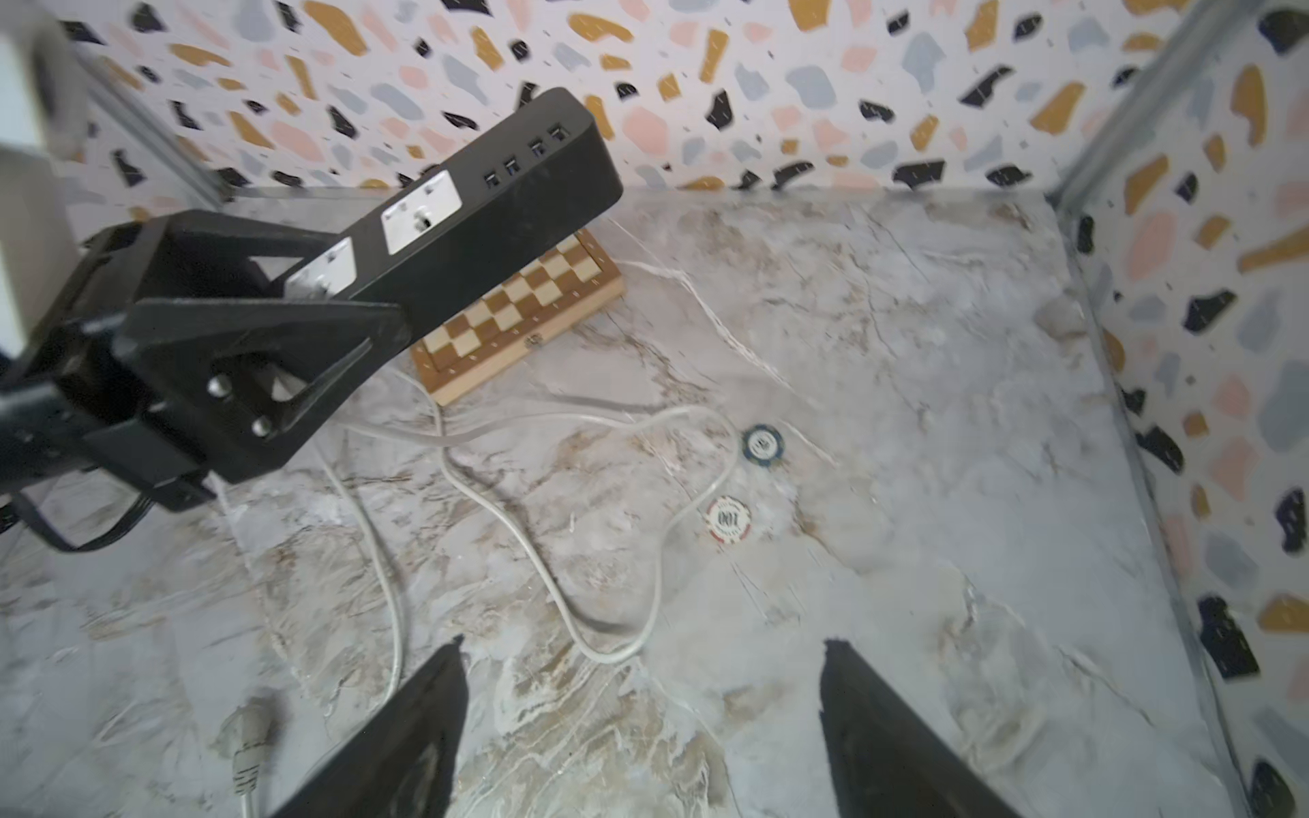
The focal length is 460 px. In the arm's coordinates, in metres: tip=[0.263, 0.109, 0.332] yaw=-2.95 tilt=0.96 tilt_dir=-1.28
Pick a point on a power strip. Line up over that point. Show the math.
Power strip: pixel (495, 193)
Going straight down, the gripper lands at: (699, 668)
Offset right in the picture ≈ -0.056 m
Offset up in the picture ≈ 0.140 m
Picture right, in the arm's axes = (cos(yaw), sin(yaw)) = (cos(-2.95), sin(-2.95)) = (-0.982, -0.190)
Picture up, in the arm's axes = (-sin(yaw), cos(yaw)) = (0.190, -0.982)
Move = offset right × picture right + offset up × picture up = -0.056 × (-0.982, -0.190) + 0.140 × (0.190, -0.982) = (0.082, -0.127) m
New position = tip + move = (0.263, 0.109) + (0.082, -0.127) = (0.345, -0.018) m
Length of the move = √(0.082² + (-0.127)²) = 0.151 m
Lined up already (within 0.02 m)? 0.151 ≥ 0.02, so no
